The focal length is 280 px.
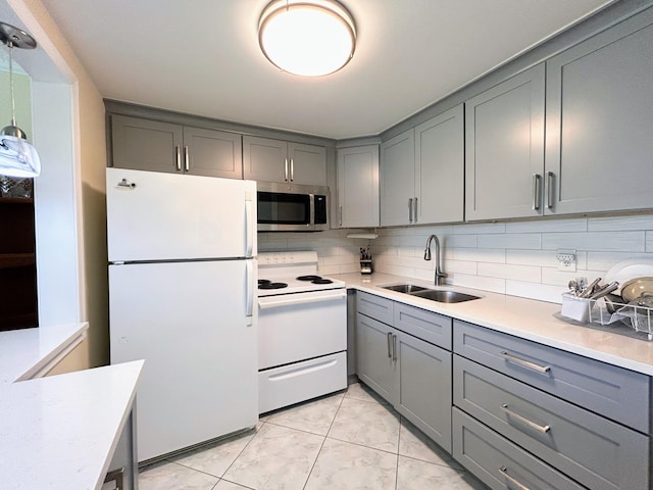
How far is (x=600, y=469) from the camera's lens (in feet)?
3.12

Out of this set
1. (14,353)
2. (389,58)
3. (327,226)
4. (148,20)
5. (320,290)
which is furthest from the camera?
(327,226)

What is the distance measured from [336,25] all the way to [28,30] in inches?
44.4

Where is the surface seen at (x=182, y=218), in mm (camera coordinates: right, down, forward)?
(-825, -149, 1600)

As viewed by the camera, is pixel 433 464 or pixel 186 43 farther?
pixel 433 464

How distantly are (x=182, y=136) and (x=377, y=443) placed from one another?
8.20 ft

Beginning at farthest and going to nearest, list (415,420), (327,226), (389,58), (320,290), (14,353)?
(327,226), (320,290), (415,420), (389,58), (14,353)

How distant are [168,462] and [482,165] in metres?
2.53

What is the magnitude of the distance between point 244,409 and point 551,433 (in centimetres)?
160

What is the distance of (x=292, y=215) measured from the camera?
2445 millimetres

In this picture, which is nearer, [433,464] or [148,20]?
[148,20]

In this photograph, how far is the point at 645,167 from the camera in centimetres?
107

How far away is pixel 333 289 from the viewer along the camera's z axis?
221 cm

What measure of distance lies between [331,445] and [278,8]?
226 centimetres

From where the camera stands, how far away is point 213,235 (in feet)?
5.50

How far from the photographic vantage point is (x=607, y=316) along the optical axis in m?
1.20

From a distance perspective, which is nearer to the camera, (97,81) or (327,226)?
(97,81)

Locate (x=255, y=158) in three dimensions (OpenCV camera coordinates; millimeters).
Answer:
(-594, -723, 2346)

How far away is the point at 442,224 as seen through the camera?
7.11 feet

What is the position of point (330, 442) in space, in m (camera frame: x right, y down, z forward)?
(0.02, 1.24, 1.76)

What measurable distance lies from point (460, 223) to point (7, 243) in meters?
2.77

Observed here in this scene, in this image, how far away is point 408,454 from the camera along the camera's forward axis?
1649 millimetres

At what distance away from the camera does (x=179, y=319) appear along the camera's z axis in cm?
160
